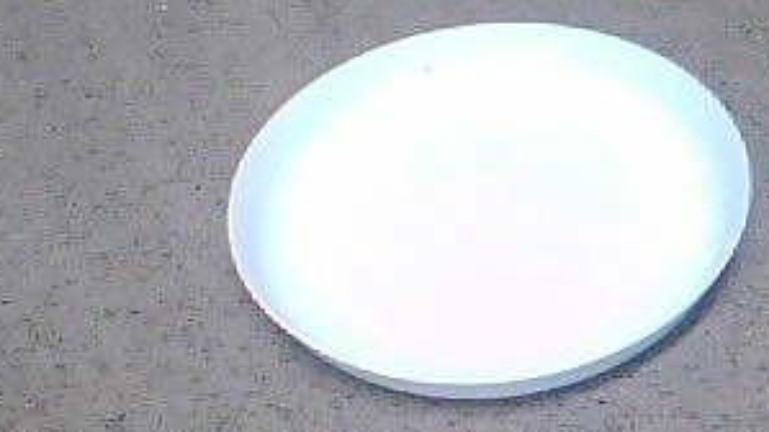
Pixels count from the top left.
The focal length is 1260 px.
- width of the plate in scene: 7in.
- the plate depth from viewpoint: 18in.
